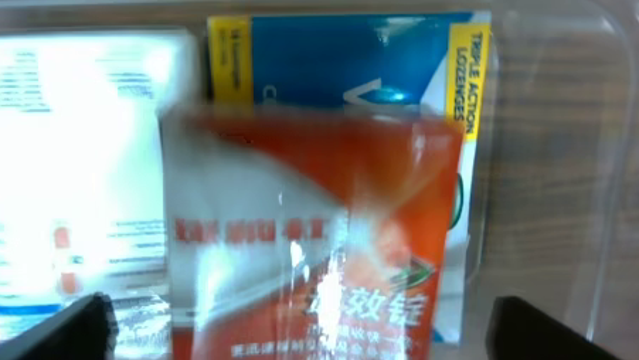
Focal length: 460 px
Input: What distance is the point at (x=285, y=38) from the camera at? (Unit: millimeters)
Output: The point at (x=285, y=38) lies at roughly 127 millimeters from the camera.
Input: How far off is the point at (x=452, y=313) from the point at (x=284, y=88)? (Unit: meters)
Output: In the real scene, the point at (x=284, y=88) and the point at (x=452, y=313) are separated by 0.10 meters, point to point.
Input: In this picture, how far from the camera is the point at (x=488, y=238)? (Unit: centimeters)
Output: The point at (x=488, y=238) lies at roughly 19 centimeters from the camera.
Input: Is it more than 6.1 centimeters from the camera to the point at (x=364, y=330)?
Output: yes
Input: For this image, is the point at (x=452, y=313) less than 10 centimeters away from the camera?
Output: no
